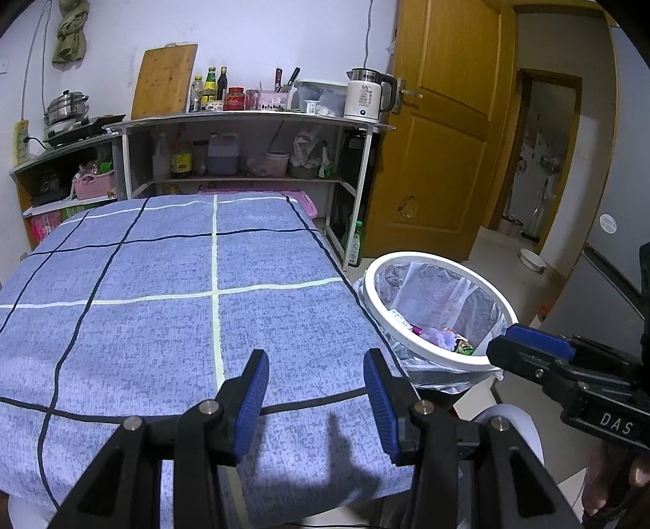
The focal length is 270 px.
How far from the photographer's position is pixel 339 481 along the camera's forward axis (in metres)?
0.133

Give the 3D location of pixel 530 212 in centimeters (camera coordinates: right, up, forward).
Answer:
(264.9, 72.7, 265.5)

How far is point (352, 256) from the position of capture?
4.416 feet

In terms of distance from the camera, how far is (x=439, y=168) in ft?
4.190

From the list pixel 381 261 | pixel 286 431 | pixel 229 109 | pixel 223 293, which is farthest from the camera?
pixel 229 109

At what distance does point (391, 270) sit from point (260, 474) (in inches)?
13.99

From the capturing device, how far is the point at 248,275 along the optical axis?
12.44 inches

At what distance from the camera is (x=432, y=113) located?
43.30 inches

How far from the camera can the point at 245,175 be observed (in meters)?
1.212

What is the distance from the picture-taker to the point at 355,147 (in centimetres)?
132.8

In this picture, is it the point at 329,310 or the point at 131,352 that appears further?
the point at 329,310

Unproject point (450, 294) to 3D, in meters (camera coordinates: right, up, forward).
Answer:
(0.223, -0.050, 0.436)

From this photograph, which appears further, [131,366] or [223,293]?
[223,293]

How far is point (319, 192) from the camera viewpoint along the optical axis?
1.559 meters

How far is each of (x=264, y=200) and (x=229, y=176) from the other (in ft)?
2.580

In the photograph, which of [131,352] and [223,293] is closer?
[131,352]

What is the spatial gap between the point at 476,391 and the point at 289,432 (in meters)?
0.917

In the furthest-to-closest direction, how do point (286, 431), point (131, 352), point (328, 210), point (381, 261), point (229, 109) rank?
point (328, 210) > point (229, 109) > point (381, 261) > point (131, 352) > point (286, 431)

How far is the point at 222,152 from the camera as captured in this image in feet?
3.747

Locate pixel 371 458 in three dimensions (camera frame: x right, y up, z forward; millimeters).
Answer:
(35, -135, 150)

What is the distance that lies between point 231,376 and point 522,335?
23.1 cm

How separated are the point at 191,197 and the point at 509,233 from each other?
3.237 meters

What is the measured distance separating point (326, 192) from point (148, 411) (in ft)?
5.002
